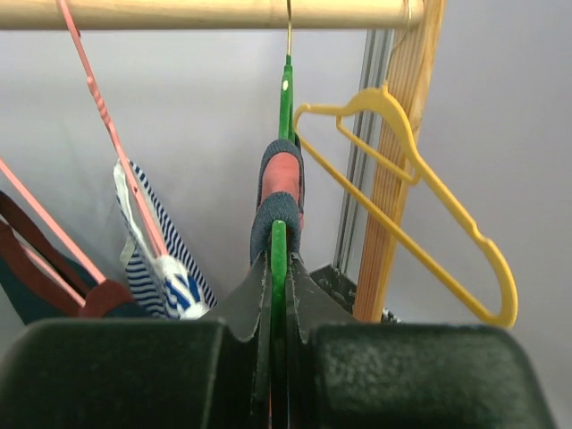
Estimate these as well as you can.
distance from camera to the spot at pixel 356,83 - 64 cm
additional distance the spot at pixel 70,185 beyond the spot at pixel 373,20 - 15 cm
the spot at pixel 354,34 camera range - 59 cm
